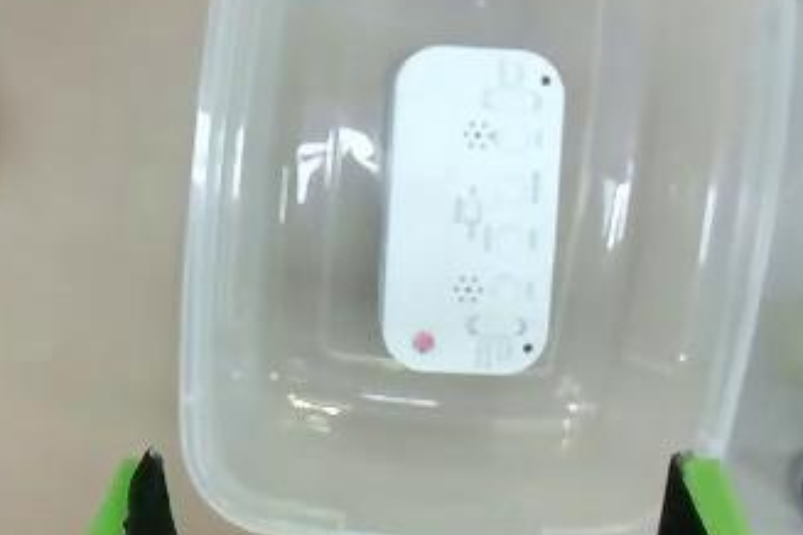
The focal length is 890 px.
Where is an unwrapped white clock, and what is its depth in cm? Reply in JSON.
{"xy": [472, 207], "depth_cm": 36.1}
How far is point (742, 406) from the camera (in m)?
1.273
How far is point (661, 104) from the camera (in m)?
0.407
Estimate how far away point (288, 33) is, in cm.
40.1
